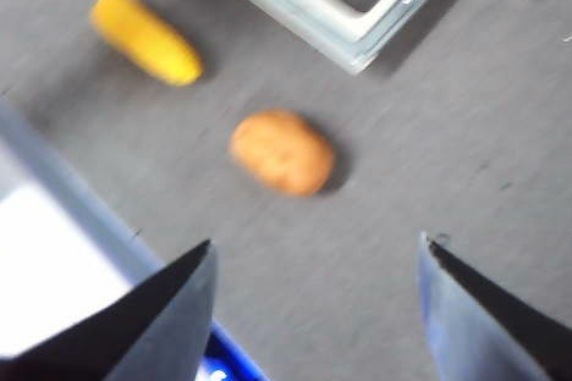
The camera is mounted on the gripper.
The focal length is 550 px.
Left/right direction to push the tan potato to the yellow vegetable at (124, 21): left.
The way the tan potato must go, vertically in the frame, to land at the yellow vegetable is up.
